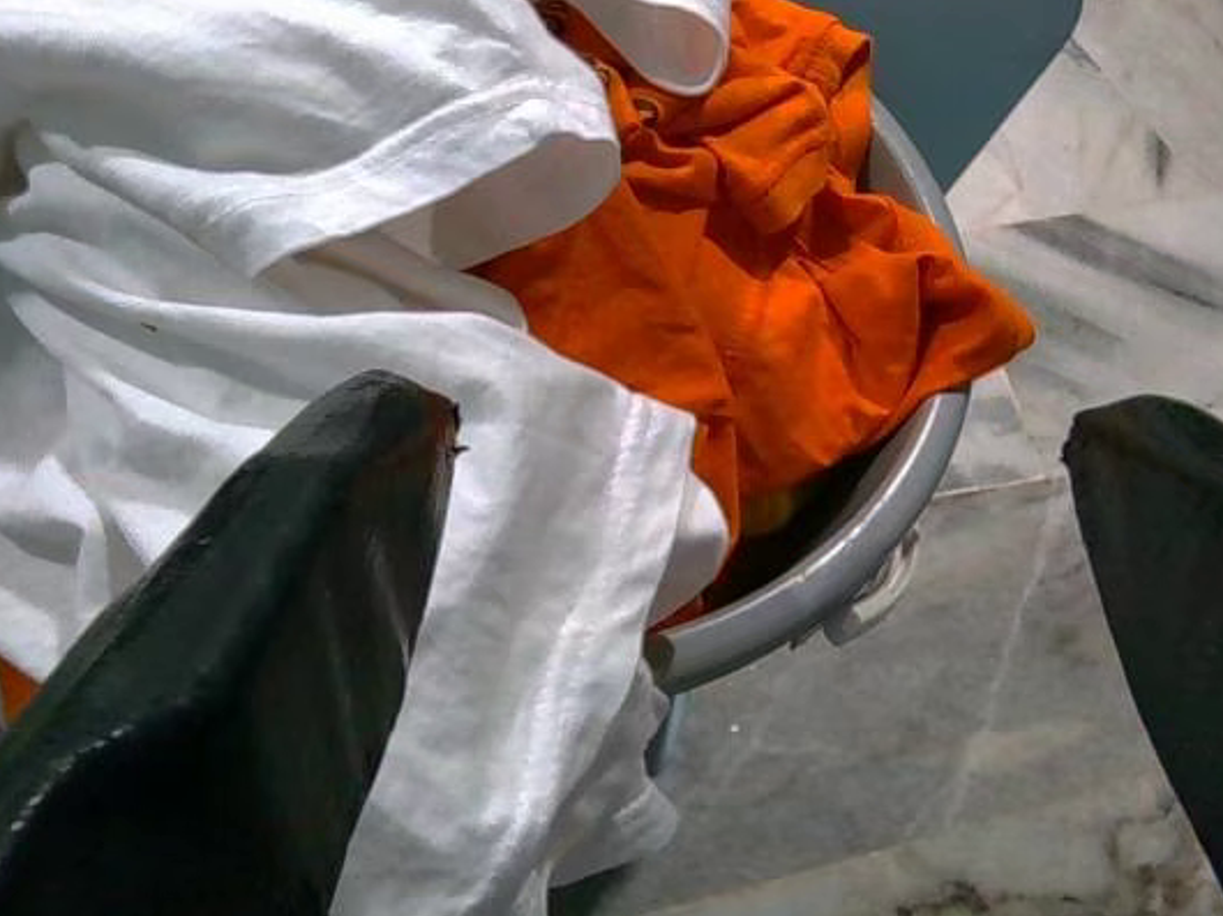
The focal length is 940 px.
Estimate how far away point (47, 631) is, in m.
0.18
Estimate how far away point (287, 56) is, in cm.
18.6
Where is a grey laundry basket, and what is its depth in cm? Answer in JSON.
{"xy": [841, 584], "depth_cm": 26.8}
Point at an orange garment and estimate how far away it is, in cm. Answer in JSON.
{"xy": [774, 301], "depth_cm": 32.1}
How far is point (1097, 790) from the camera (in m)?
0.83
